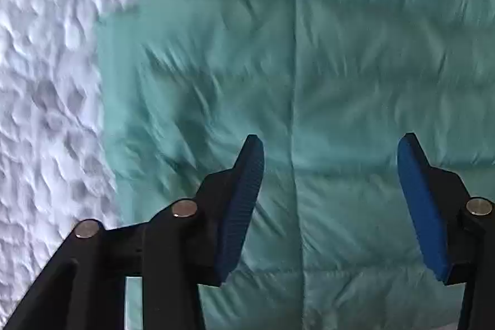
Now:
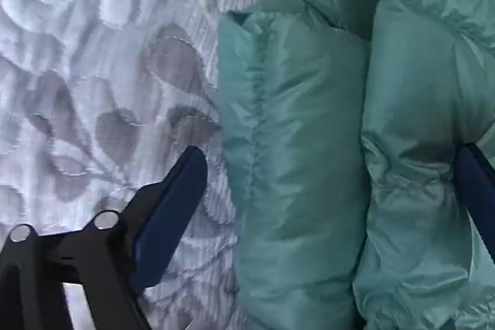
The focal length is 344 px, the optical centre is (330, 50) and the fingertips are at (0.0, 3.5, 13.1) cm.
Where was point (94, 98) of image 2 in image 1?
[66, 86]
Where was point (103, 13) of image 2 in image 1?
[66, 43]
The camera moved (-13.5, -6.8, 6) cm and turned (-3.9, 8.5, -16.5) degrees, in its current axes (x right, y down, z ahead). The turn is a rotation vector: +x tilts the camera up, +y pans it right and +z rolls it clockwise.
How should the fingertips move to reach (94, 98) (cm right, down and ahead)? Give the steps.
Match in image 1: (66, 86)
Lens distortion: too large to triangulate
Estimated depth: about 11.4 cm
Right of the camera: about -9.5 cm
Down from the camera: about 1.9 cm
Offset = (right, down, depth) - fingertips = (-9.5, 1.9, 11.4) - (0.0, 3.5, 13.1) = (-9.5, -1.6, -1.7) cm
Would closing now pinch that exact spot? no
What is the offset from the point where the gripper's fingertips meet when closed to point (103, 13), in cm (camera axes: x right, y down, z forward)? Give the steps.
Match in image 1: (66, 43)
Lens distortion: too large to triangulate
Estimated depth: about 12.2 cm
Right of the camera: about -9.6 cm
Down from the camera: about -1.6 cm
Offset = (right, down, depth) - fingertips = (-9.6, -1.6, 12.2) - (0.0, 3.5, 13.1) = (-9.6, -5.1, -0.9) cm
Would closing now pinch that exact spot? no
